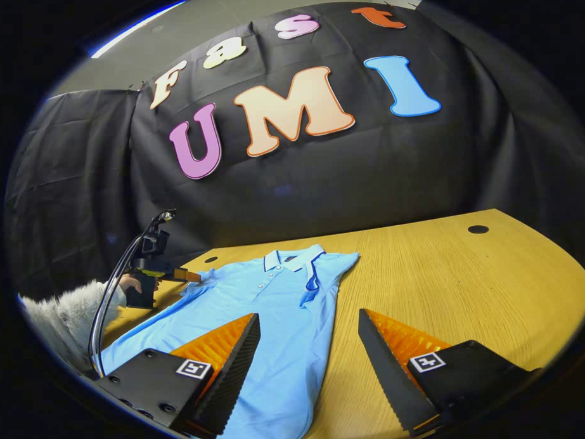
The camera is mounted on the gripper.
The spot at x=374, y=187 to the spot at x=244, y=307, how far (centimeters)? Tell me briefly. -> Roughly 50 centimetres.
Guess how far the spot at x=155, y=261 is from the lens. I need it in centimeters. Tell me briefly. -> 35 centimetres, roughly.
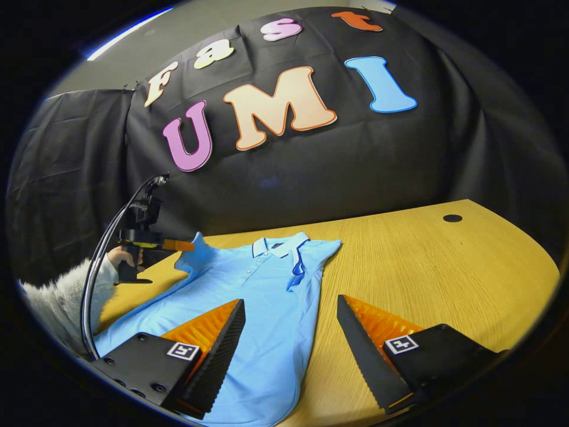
The spot at x=227, y=308 to the spot at x=440, y=203, how far (centimeters)? Tell me briefly. -> Roughly 70 centimetres.
Guess how far the spot at x=297, y=352 is from the lens. I need it in centimeters. Tell me briefly. -> 16 centimetres, roughly.
